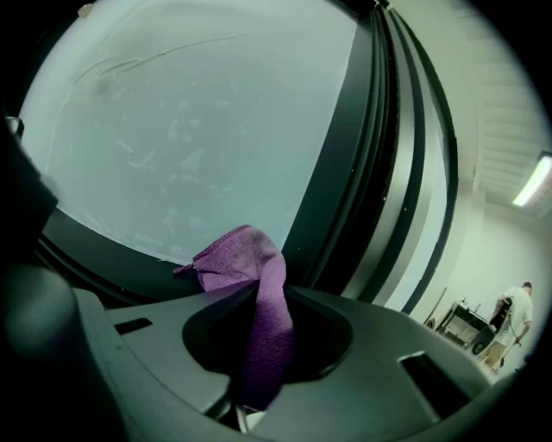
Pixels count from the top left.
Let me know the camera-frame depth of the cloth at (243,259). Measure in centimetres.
11.7
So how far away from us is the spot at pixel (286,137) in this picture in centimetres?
11.8
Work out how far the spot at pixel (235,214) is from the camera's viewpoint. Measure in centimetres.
12.3
